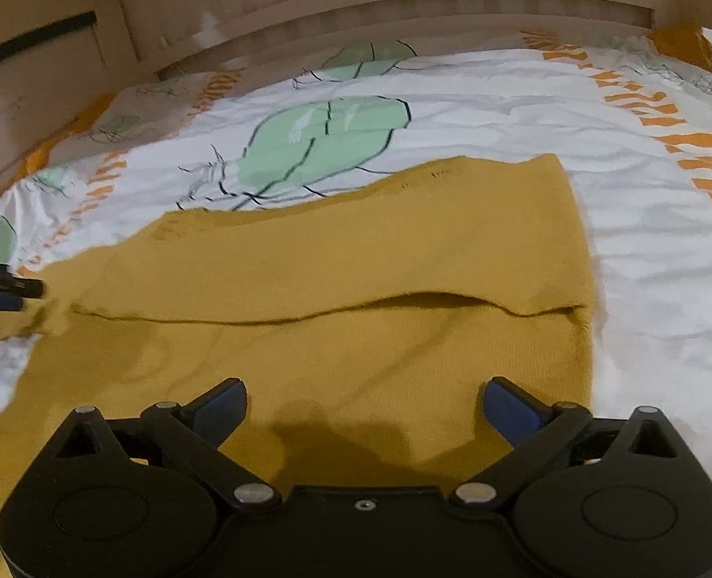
Looking at this photo, what's the depth of the mustard garment at column 362, row 267?
206 mm
Looking at this photo, what's the depth of the spot at column 126, row 133?
722 mm
Looking at this photo, what's the depth of the spot at column 570, row 181?
234 mm
